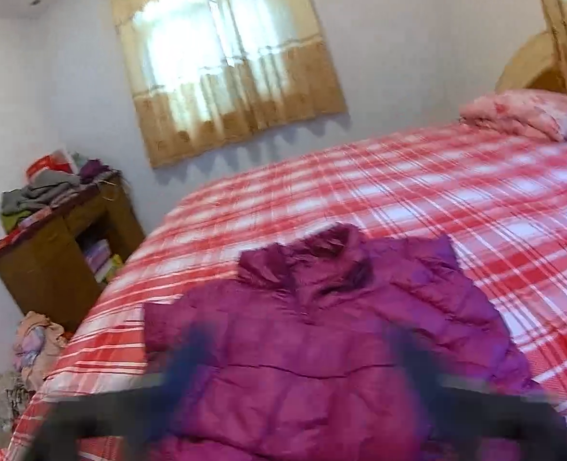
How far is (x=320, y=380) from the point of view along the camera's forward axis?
0.823 feet

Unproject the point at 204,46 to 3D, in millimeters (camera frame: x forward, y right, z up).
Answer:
(1790, -585, 1326)

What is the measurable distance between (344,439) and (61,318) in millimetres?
1803

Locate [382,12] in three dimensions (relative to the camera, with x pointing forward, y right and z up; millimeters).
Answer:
(1687, 705, 1641)

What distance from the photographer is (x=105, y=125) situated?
2.02 meters

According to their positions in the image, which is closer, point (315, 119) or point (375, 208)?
point (375, 208)

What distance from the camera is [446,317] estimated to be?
0.26 metres

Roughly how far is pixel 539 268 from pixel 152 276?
2.376 ft

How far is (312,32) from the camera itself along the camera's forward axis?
5.785 ft

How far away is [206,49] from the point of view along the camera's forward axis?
1.80 m

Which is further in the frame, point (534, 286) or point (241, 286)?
point (241, 286)

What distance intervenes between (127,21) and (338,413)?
2.65 metres

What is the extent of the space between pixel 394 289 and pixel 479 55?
207.9cm

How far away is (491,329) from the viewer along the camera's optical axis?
227 millimetres

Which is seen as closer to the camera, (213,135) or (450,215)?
(450,215)

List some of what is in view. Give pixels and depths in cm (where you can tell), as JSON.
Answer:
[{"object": "red plaid bedspread", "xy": [513, 225], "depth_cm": 39.6}, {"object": "curtained window", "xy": [225, 56]}]

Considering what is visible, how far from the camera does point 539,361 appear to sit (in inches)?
7.47

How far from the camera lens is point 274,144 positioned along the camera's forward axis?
215.3 cm
